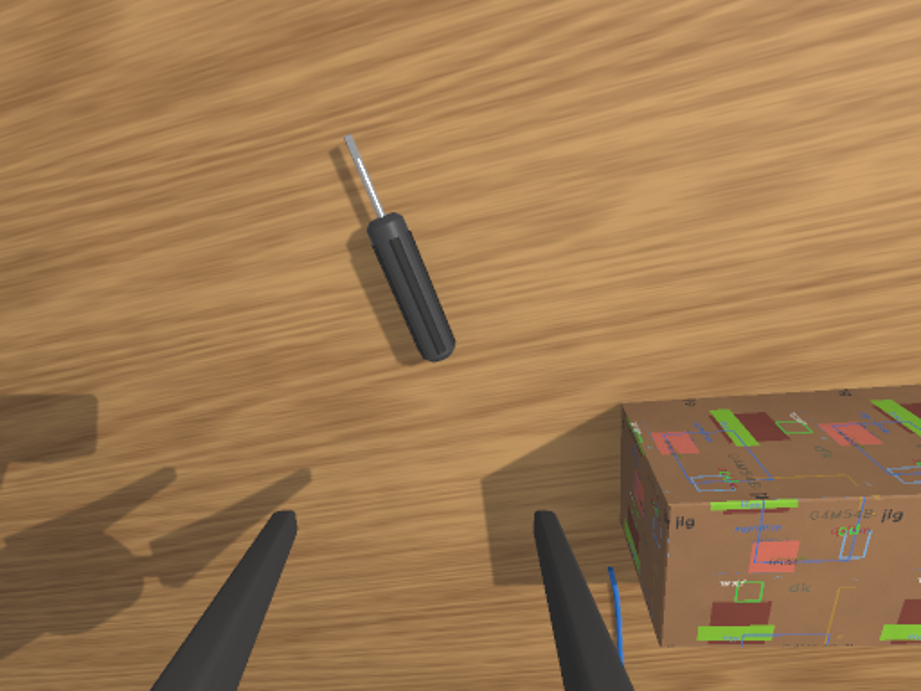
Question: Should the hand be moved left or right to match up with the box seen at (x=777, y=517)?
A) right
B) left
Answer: A

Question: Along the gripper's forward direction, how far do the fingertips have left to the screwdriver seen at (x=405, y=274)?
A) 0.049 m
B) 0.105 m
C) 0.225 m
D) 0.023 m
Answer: B

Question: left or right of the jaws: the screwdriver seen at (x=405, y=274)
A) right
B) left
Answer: B

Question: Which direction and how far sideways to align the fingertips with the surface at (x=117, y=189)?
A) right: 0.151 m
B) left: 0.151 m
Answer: B

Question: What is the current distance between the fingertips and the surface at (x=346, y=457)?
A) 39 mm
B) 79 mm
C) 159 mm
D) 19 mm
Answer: C

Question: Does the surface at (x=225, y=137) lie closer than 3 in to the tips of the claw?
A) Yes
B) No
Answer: B

